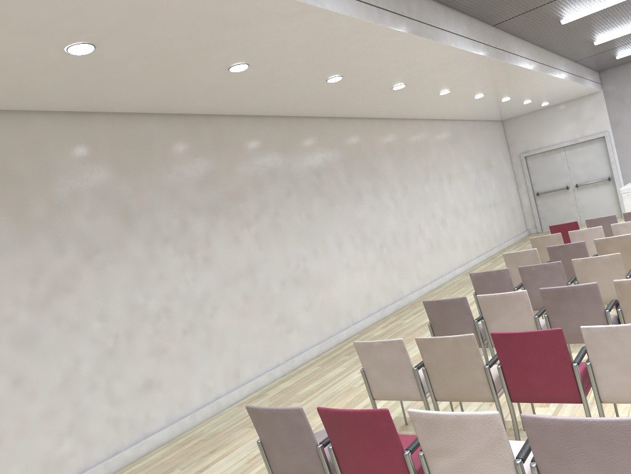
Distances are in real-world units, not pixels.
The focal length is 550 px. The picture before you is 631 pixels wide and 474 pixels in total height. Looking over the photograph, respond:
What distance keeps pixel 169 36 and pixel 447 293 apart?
7.44m

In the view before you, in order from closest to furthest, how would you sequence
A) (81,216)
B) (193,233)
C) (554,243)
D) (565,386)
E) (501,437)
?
(501,437)
(565,386)
(81,216)
(193,233)
(554,243)

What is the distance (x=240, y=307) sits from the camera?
686 cm

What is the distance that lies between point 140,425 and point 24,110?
10.7 feet

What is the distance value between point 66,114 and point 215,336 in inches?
115

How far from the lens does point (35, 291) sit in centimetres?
494

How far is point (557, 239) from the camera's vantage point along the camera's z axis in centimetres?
793

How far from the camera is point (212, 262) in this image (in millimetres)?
6630

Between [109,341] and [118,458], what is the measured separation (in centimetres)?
111

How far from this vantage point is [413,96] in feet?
29.7

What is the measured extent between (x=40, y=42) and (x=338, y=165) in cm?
583

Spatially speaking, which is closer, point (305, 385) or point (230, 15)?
point (230, 15)

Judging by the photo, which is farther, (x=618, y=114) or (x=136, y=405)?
(x=618, y=114)

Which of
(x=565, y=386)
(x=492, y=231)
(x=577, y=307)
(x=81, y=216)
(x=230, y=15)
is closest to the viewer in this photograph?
(x=565, y=386)

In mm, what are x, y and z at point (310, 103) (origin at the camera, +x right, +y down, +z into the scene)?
(-74, -1887, 7738)

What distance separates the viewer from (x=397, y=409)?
505 cm

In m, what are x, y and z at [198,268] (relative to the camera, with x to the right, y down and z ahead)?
(-1.38, 0.36, 6.45)

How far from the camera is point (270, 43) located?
488 centimetres

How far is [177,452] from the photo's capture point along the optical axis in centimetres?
530

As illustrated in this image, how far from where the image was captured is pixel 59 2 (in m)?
3.29

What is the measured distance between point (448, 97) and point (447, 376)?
7228mm

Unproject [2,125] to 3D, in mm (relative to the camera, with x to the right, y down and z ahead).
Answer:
(-2844, -1016, 4970)
